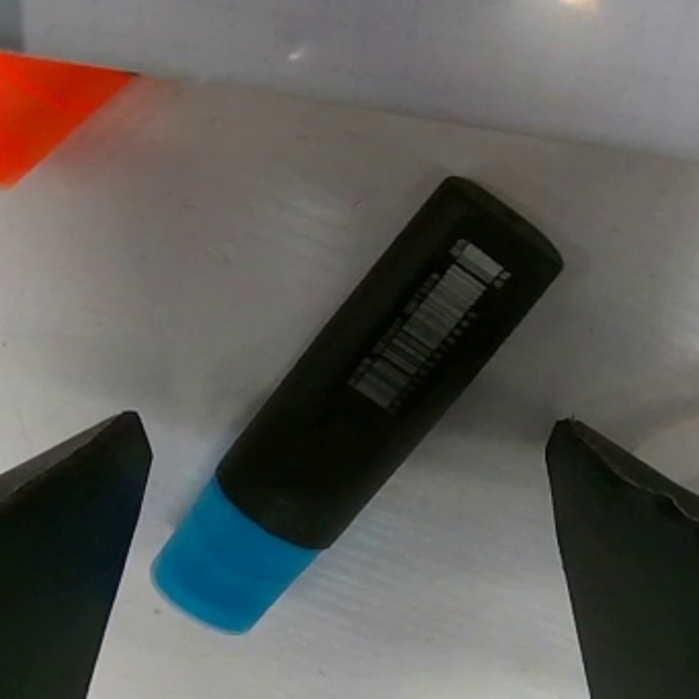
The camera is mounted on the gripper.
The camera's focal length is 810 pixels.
Lateral shift needed to align the end effector with the blue-capped black marker at pixel 390,359?
Estimate: 0.3 inches right.
